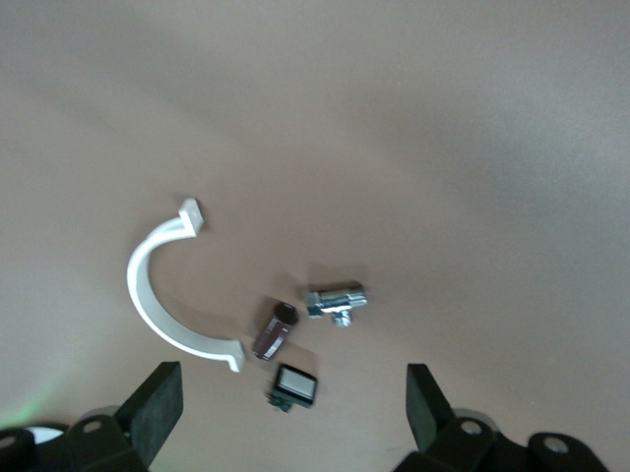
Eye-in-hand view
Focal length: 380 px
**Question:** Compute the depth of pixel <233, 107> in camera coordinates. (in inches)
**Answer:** roughly 12.1 inches

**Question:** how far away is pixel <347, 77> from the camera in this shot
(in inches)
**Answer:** roughly 11.3 inches

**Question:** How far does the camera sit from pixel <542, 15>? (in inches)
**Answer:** roughly 10.1 inches

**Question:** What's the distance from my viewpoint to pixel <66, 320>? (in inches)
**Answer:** roughly 17.4 inches

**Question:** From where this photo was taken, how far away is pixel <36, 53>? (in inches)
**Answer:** roughly 11.8 inches

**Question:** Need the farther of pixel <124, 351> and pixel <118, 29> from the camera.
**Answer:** pixel <124, 351>

